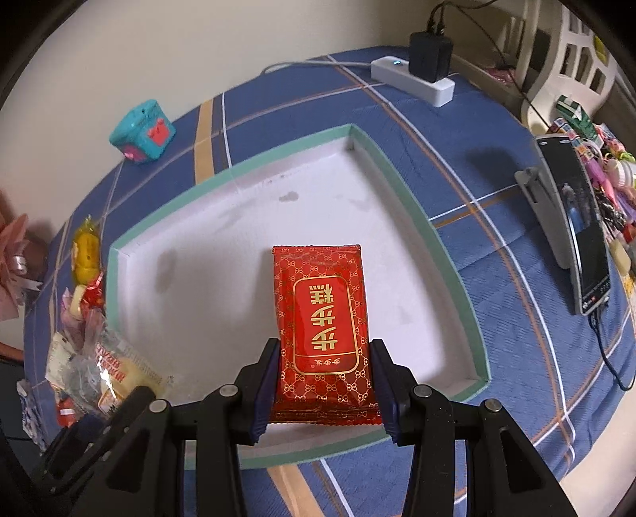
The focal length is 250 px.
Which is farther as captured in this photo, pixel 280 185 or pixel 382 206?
pixel 280 185

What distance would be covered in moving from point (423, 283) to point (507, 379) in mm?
103

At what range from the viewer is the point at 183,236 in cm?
21.9

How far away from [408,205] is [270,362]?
0.14 meters

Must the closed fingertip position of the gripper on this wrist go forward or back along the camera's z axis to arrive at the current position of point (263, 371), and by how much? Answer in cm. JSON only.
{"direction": "back", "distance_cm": 3.7}

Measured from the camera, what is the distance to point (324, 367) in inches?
4.36

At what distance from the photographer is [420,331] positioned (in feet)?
0.52

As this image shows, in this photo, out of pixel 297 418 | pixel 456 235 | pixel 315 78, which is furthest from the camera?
pixel 315 78

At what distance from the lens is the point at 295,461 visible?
0.12 meters

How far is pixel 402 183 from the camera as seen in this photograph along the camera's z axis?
16.3 cm

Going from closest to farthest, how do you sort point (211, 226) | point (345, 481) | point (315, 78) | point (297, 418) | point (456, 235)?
point (297, 418) < point (345, 481) < point (456, 235) < point (211, 226) < point (315, 78)

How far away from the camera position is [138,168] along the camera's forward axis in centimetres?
29.5

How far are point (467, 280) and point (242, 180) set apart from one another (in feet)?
0.70

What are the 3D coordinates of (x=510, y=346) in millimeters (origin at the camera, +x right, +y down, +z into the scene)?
(144, 51, 141)

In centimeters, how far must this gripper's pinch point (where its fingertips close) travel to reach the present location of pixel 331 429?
7.1

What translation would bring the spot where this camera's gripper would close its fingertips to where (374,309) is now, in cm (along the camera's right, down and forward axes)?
(3.6, -1.6, 3.9)

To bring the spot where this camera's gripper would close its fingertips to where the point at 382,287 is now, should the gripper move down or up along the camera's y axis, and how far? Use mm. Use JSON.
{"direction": "up", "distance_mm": 31}

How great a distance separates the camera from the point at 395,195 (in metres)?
0.18

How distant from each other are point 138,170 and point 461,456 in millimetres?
538

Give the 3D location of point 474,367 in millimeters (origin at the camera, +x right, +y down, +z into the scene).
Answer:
(101, 58, 131)

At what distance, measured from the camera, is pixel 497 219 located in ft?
0.57

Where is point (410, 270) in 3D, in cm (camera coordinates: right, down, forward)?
(6.6, -0.6, 17.2)

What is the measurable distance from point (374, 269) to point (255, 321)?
9.7 cm

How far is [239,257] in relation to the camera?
7.83 inches

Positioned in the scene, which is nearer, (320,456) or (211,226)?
(320,456)

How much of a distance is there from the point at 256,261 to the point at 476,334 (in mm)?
170

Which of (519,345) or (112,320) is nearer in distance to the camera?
(519,345)
